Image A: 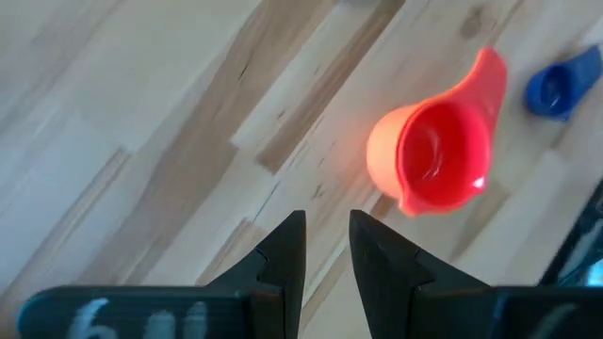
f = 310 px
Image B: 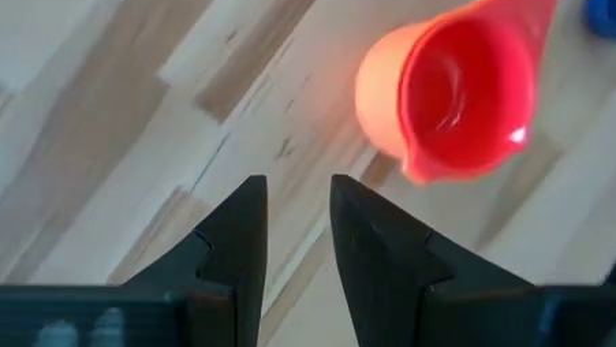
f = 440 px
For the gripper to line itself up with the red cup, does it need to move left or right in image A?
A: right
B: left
A
